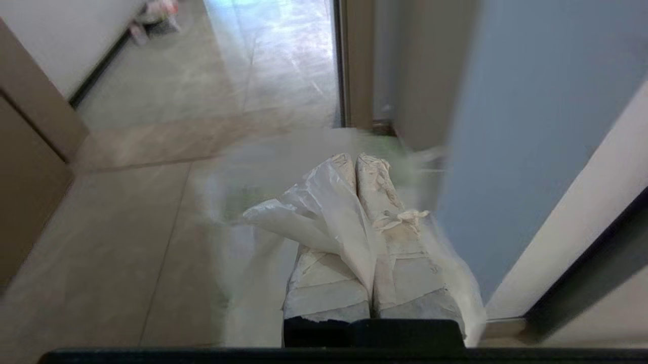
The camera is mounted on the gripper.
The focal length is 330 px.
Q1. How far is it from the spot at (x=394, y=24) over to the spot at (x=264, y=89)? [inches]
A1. approximately 27.7 inches

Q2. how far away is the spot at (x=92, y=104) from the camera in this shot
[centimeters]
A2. approximately 144.3 centimeters

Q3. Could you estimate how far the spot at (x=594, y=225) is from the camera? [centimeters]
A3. approximately 39.9 centimeters

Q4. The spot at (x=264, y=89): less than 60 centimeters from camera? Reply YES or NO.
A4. NO

